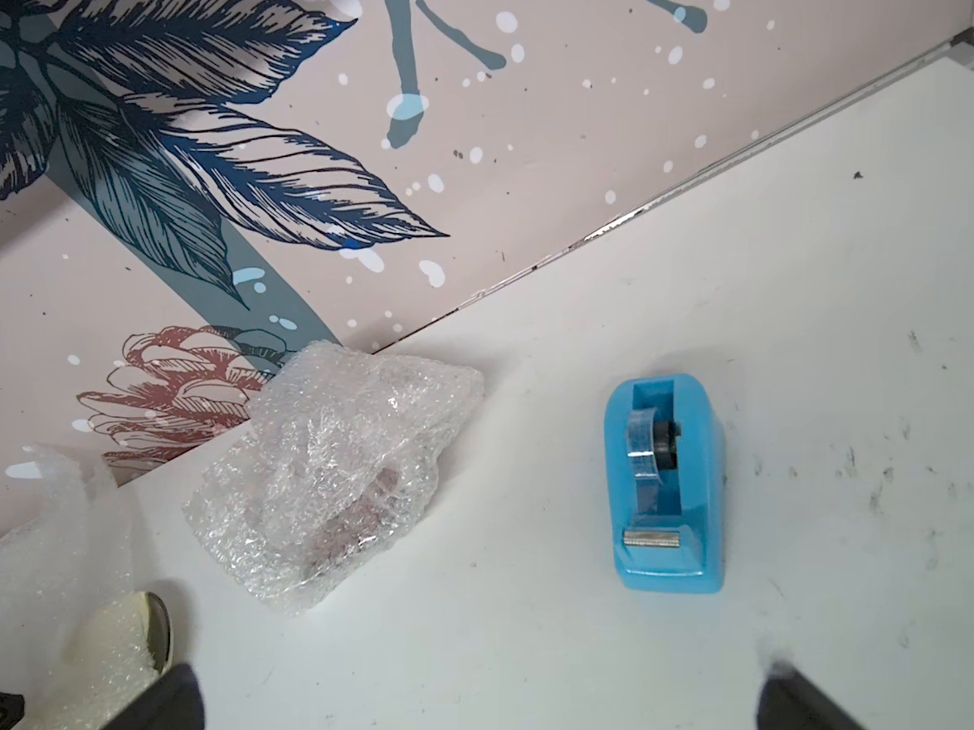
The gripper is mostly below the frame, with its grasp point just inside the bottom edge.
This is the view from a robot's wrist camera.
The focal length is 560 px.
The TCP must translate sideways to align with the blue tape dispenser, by 94 mm to the right.
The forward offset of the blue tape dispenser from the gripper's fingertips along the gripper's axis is 169 mm.
